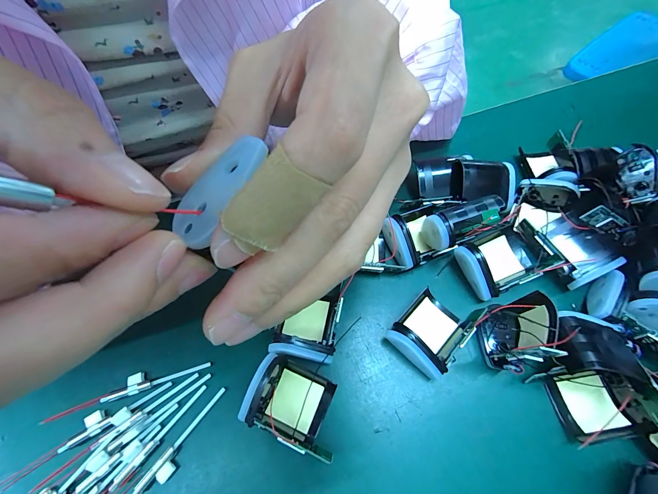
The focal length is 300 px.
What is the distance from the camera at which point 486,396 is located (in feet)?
0.56

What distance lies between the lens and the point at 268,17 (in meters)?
0.15

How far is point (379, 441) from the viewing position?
16.2 cm

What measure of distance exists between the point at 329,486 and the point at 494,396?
10.3 centimetres

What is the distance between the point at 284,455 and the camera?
162 mm

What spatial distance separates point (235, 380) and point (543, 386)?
0.18 m

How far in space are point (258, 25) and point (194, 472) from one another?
0.23 metres

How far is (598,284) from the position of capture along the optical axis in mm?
190

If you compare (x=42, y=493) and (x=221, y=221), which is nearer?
(x=221, y=221)

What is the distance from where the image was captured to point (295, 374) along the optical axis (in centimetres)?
17.3

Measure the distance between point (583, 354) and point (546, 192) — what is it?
113mm

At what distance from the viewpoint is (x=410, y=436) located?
16.3 centimetres

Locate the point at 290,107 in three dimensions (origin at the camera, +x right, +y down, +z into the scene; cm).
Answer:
(-1.4, -5.0, 10.9)

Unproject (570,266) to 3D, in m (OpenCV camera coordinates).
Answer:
(0.147, 0.012, 0.185)

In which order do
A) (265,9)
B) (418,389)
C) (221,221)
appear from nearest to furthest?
(221,221) → (265,9) → (418,389)

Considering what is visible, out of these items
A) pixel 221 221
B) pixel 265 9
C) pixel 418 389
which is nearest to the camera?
pixel 221 221

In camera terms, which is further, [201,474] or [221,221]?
[201,474]

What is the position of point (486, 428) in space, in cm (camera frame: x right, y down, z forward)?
(8.7, 10.0, 16.7)

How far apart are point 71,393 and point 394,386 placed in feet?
0.61

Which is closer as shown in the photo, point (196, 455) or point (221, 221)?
point (221, 221)

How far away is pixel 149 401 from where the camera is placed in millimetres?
169

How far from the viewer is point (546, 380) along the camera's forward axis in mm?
172

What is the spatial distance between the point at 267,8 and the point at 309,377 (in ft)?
0.64
